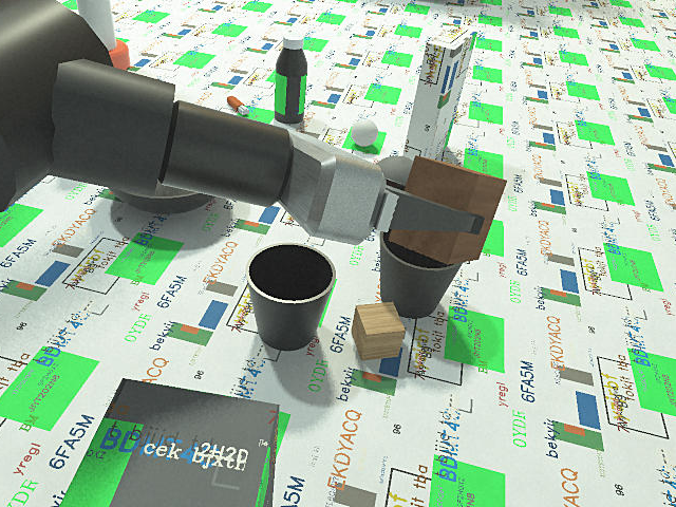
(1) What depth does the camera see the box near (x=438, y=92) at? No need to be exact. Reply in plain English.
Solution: The box near (x=438, y=92) appears at a camera distance of 73 cm.
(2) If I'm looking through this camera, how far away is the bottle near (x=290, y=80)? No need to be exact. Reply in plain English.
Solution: The distance from the camera to the bottle near (x=290, y=80) comes out to 82 cm.
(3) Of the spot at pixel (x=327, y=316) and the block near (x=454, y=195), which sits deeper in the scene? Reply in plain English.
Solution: Of the spot at pixel (x=327, y=316) and the block near (x=454, y=195), the camera is farther from the spot at pixel (x=327, y=316).
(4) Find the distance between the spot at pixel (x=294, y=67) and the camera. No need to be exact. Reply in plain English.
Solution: The distance from the camera to the spot at pixel (x=294, y=67) is 81 cm.
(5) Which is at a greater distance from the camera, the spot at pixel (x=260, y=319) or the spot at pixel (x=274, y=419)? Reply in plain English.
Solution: Of the spot at pixel (x=260, y=319) and the spot at pixel (x=274, y=419), the one sitting further away is the spot at pixel (x=260, y=319).
